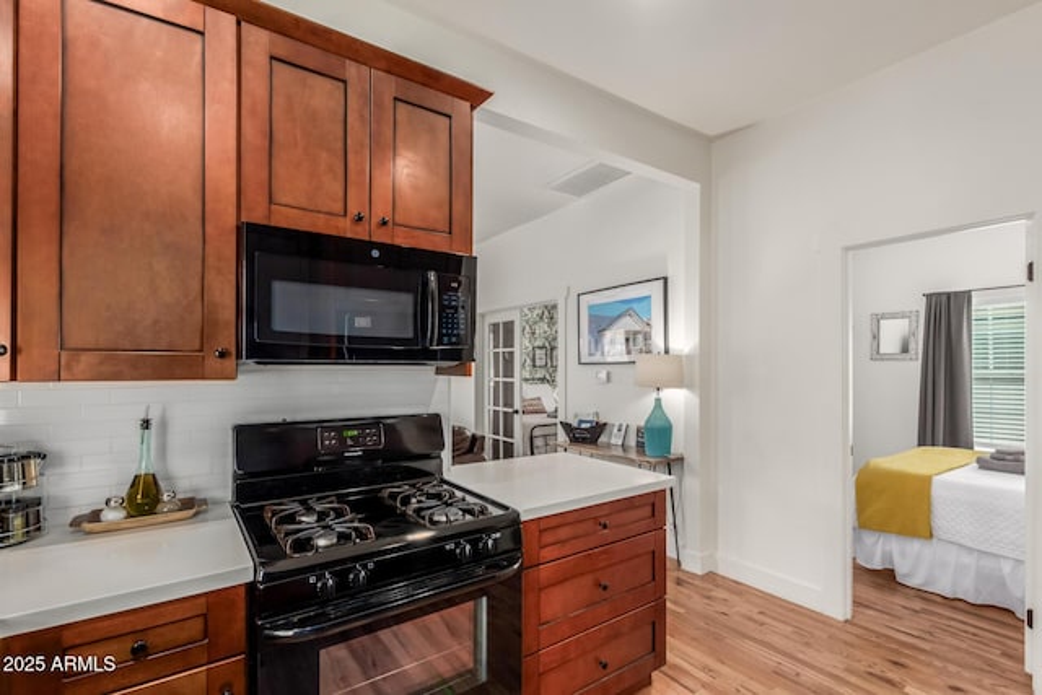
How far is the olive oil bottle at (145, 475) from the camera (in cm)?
160.9
